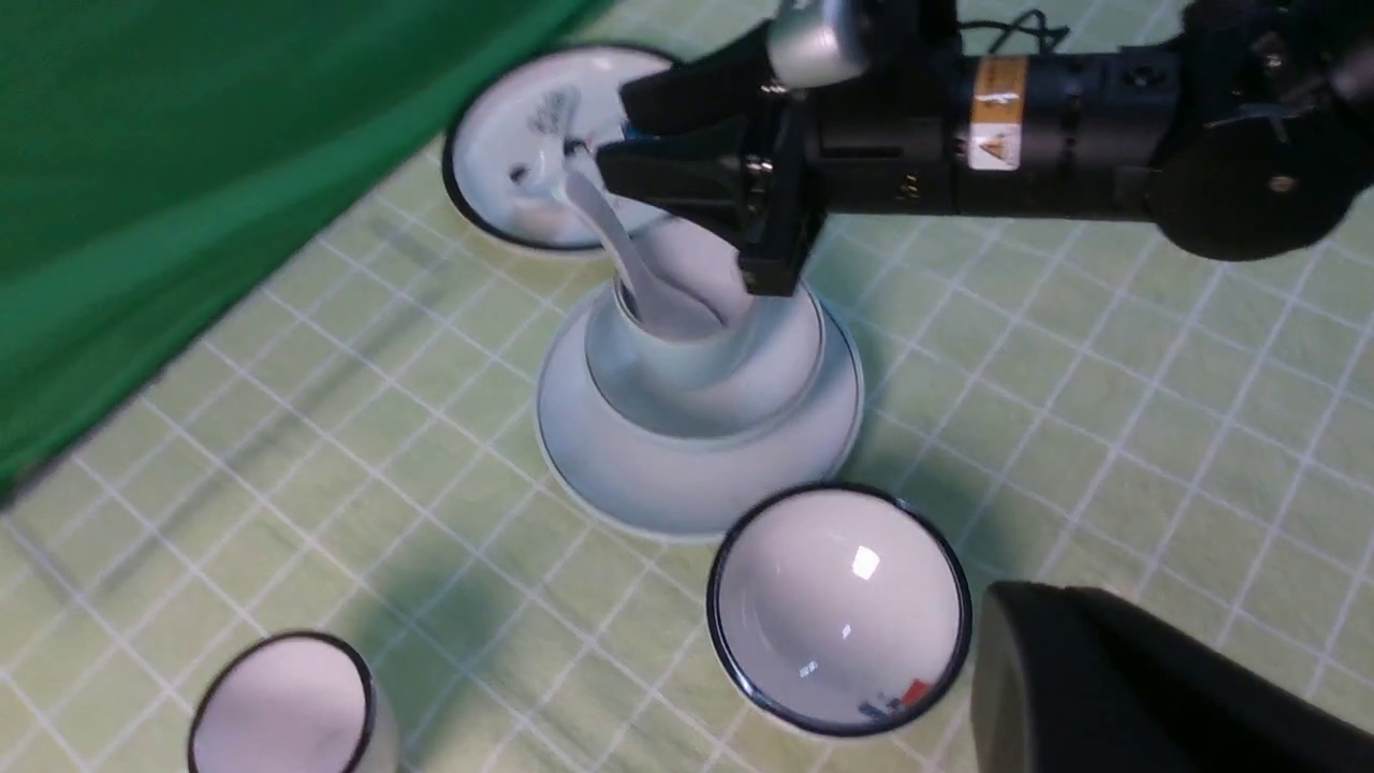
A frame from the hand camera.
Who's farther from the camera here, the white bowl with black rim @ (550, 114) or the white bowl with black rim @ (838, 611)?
white bowl with black rim @ (550, 114)
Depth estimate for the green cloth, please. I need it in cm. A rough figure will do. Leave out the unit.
54
